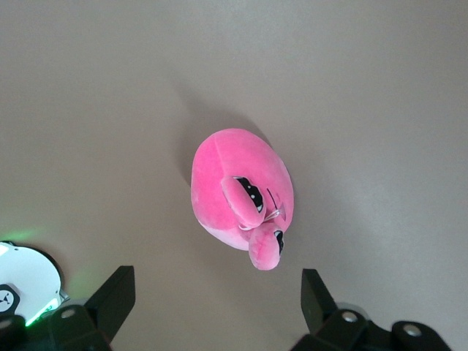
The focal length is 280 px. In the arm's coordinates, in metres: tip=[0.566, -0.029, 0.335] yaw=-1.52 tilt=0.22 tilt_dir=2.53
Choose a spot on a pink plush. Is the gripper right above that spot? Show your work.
Pink plush: at (243, 195)
Going straight down, the gripper lands at: (244, 202)
Gap right in the picture ≈ -0.002 m
Gap up in the picture ≈ 0.005 m
Picture right, in the arm's axes = (cos(yaw), sin(yaw)) = (cos(-1.52), sin(-1.52)) = (0.051, -0.999)
Picture up, in the arm's axes = (-sin(yaw), cos(yaw)) = (0.999, 0.051)
Move = gap right × picture right + gap up × picture up = -0.002 × (0.051, -0.999) + 0.005 × (0.999, 0.051) = (0.005, 0.002) m
New position = tip + move = (0.566, -0.029) + (0.005, 0.002) = (0.571, -0.027) m
Length of the move = √(0.005² + 0.002²) = 0.005 m
Lined up (within 0.02 m)? 0.005 < 0.02, so yes
